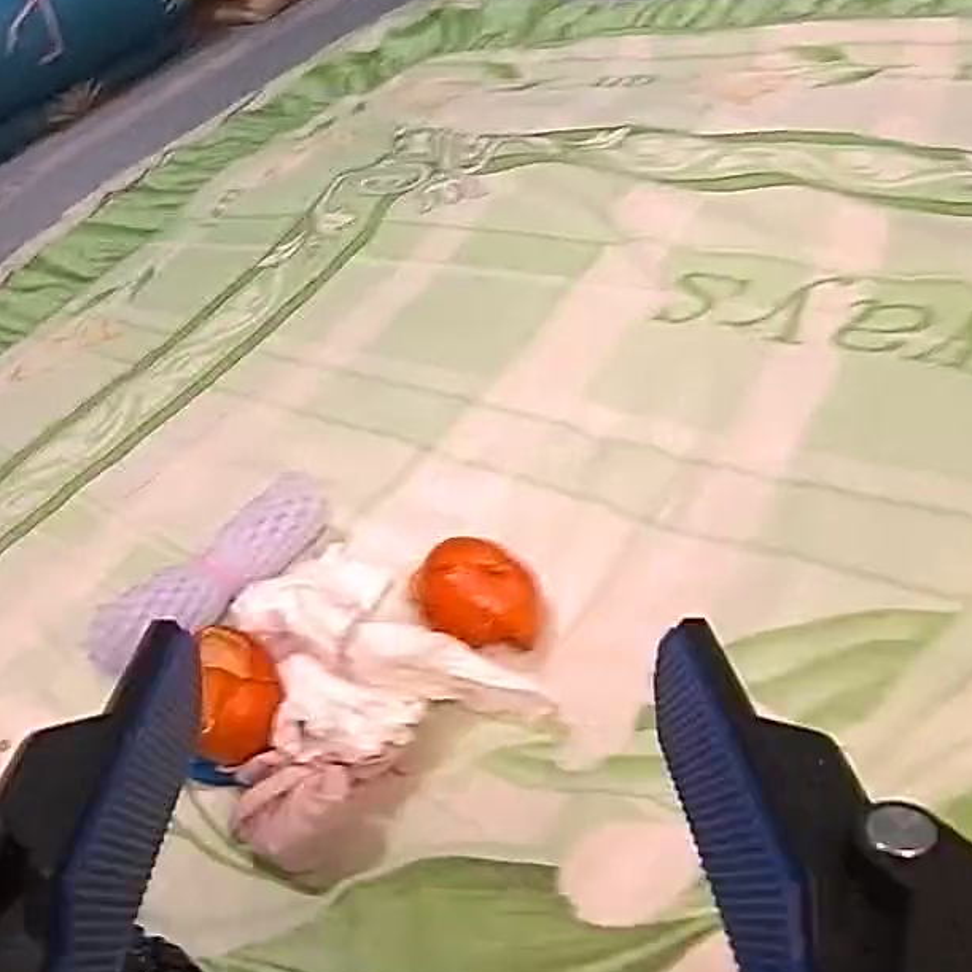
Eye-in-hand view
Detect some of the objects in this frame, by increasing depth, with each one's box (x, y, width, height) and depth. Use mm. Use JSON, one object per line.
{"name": "pink clothing", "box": [231, 748, 171, 127], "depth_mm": 341}
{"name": "orange fruit", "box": [197, 625, 86, 142], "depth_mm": 376}
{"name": "crumpled white tissue", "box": [229, 544, 323, 218], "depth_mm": 385}
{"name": "orange fruit", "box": [414, 536, 130, 113], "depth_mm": 412}

